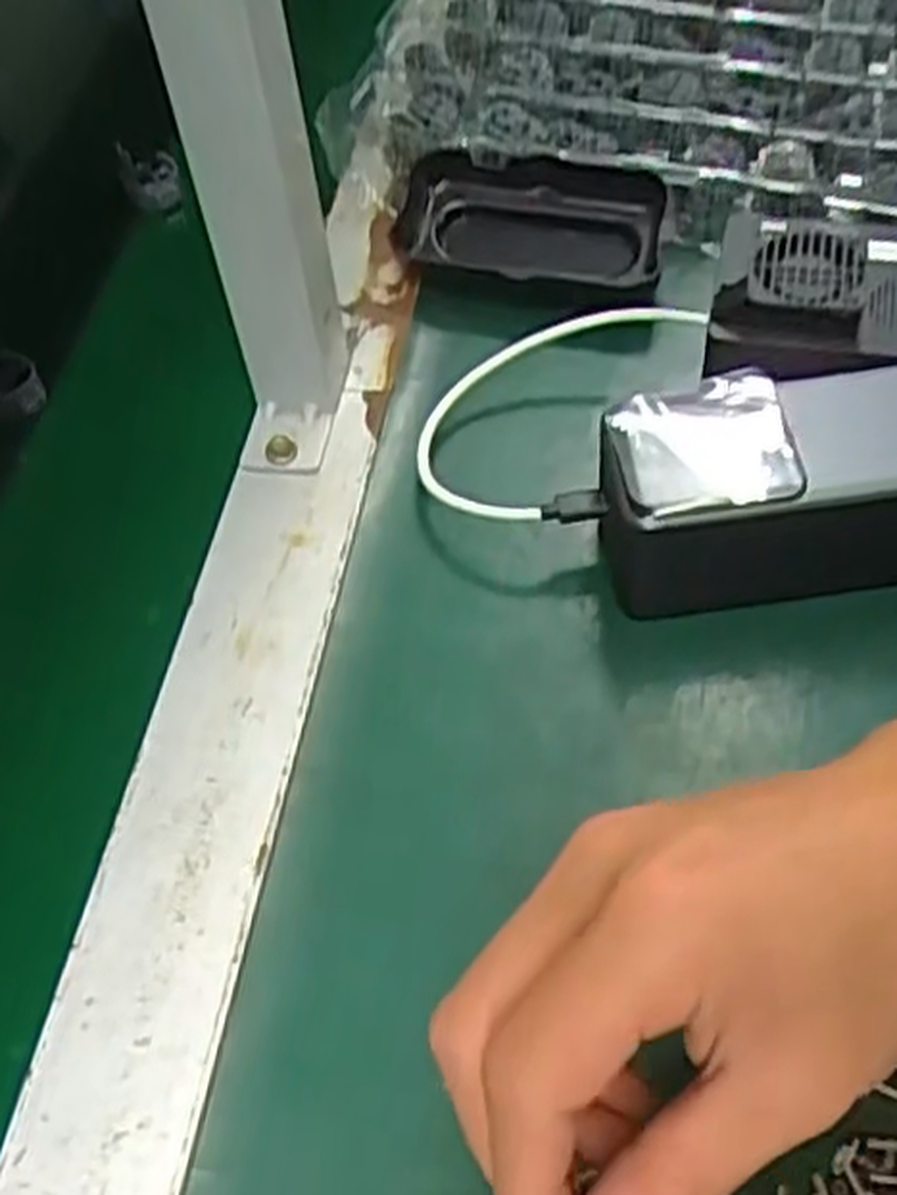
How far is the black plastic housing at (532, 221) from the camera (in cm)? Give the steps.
Endpoints: (403, 202), (659, 236)
Physical size ≈ 10.7 cm
Size in pixels = √((659 - 403)² + (236 - 202)²) = 258 px
Focal length ≈ 1200 px
Depth = focal length · physical size / size in pixels = 1200 · 10.7 / 258 = 49.8 cm
